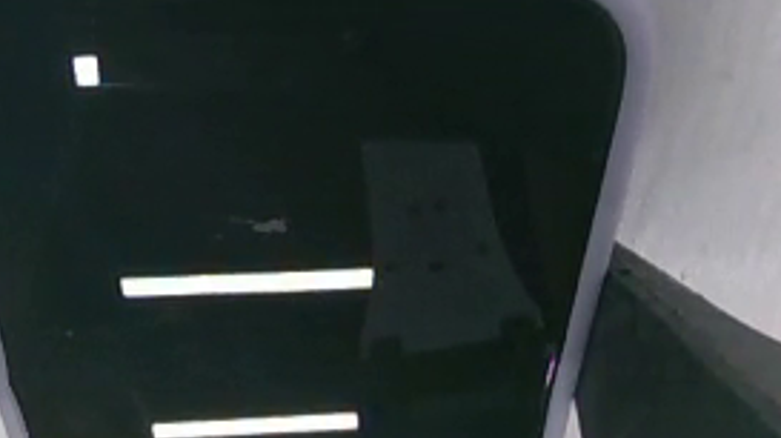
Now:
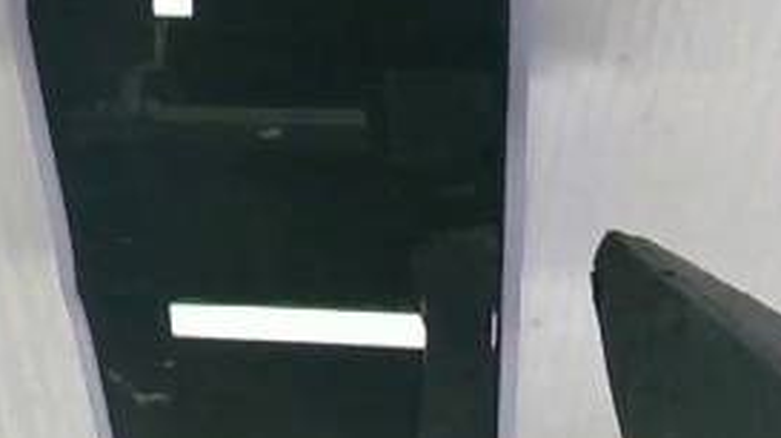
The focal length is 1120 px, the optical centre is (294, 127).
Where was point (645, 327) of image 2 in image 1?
on the gripper
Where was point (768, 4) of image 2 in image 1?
out of view
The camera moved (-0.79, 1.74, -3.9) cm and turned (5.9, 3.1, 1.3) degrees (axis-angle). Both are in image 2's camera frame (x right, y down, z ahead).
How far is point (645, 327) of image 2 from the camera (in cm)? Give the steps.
In image 1: it moves with the camera, so can't triangulate
Depth by eye ≈ 12.8 cm
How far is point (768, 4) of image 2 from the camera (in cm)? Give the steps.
In image 1: out of view, so can't triangulate
Depth by eye ≈ 17.1 cm
